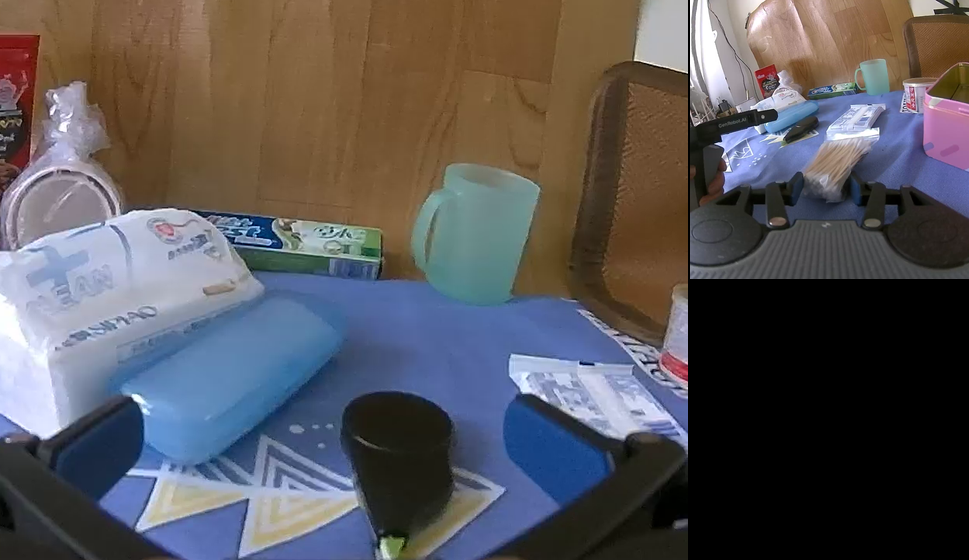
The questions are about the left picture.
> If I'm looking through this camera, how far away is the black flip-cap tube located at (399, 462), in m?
It's roughly 0.213 metres from the lens.
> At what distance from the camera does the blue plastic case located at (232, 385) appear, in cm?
The depth is 23.0 centimetres.
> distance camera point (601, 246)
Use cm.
Looks like 51.6 centimetres.
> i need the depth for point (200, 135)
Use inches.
It's roughly 20.5 inches from the lens.
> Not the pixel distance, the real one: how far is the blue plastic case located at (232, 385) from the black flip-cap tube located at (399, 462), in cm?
It comes to 7.4 centimetres.
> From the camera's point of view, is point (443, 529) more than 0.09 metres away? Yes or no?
yes
